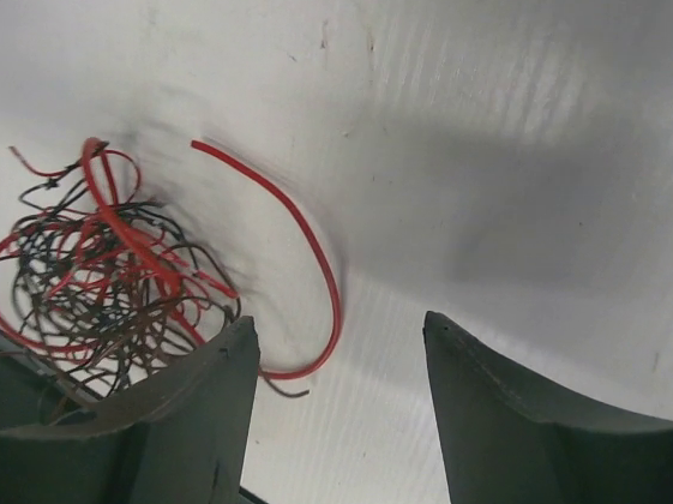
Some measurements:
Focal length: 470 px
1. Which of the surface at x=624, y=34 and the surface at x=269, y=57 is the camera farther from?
surface at x=269, y=57
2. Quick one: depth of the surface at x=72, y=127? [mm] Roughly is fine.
236
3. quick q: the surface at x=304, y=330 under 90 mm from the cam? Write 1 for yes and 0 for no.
0
